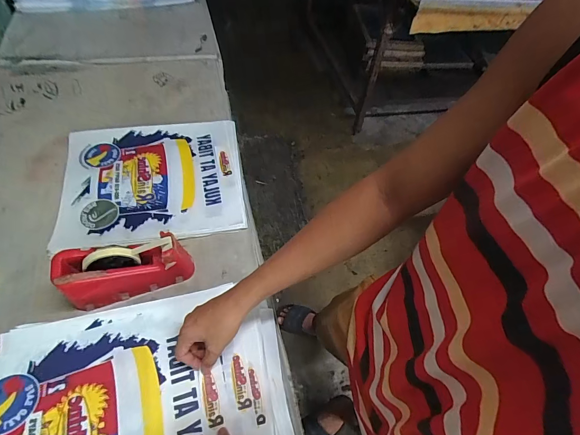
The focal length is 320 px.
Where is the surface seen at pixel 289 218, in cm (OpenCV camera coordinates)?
(0.0, 0.6, 170.0)

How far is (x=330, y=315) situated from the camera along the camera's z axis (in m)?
0.71

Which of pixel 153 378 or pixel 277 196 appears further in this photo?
pixel 277 196

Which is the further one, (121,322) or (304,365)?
(304,365)

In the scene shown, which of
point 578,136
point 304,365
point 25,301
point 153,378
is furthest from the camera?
point 304,365

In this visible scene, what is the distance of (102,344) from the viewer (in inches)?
20.57

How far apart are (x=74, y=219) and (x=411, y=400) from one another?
719 mm

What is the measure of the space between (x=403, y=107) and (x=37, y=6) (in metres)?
1.91

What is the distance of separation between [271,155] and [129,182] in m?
1.36

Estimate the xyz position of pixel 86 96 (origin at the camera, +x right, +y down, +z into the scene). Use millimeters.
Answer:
(-589, -351, 959)

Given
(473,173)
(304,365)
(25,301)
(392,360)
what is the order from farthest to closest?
1. (304,365)
2. (25,301)
3. (392,360)
4. (473,173)

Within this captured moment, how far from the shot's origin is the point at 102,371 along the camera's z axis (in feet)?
1.65

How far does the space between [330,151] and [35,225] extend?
5.353ft

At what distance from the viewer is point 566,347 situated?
0.20 metres

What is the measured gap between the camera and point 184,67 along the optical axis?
3.526ft

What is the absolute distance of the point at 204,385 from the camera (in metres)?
0.50

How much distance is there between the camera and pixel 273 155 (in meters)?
2.05

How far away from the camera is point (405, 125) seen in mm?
2016

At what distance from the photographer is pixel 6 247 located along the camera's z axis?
66.6 cm

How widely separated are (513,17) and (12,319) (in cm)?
180.9

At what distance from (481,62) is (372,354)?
2.45 metres

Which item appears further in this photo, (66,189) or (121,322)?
(66,189)

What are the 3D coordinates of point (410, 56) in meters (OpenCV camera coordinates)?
(0.793, -1.055, 2.069)
